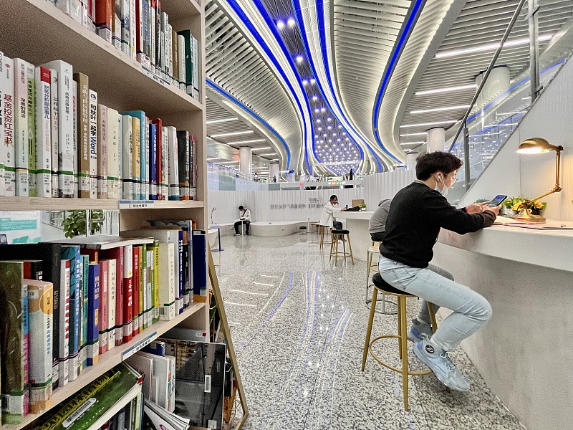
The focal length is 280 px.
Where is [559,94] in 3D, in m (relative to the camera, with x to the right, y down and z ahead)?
(1.80, -0.80, 1.88)

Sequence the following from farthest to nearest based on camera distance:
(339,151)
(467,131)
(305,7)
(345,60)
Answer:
(339,151) → (345,60) → (305,7) → (467,131)

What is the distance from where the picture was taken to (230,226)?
1239 centimetres

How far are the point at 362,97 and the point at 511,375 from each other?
29.3ft

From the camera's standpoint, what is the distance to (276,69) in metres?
8.30

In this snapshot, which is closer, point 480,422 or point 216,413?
point 216,413

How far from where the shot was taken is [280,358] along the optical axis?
2227 mm

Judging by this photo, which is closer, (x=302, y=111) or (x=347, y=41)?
(x=347, y=41)

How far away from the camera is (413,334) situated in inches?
81.7

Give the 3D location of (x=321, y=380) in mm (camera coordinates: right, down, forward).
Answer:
(243, 1135, 1942)

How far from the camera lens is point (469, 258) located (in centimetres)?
218

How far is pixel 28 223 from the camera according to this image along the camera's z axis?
1.51 metres

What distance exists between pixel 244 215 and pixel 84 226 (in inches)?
402

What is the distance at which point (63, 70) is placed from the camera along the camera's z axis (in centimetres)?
71

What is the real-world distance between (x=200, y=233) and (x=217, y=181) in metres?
10.7

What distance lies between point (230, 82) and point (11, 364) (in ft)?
28.1

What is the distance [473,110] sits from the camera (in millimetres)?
3574

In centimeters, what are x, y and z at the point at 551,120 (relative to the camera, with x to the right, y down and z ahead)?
(183, -66, 196)

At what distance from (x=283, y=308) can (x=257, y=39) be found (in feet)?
20.4

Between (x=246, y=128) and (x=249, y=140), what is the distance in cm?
271

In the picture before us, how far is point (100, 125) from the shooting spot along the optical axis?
2.74ft

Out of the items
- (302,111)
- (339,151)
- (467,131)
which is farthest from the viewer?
(339,151)

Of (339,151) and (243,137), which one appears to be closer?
(243,137)
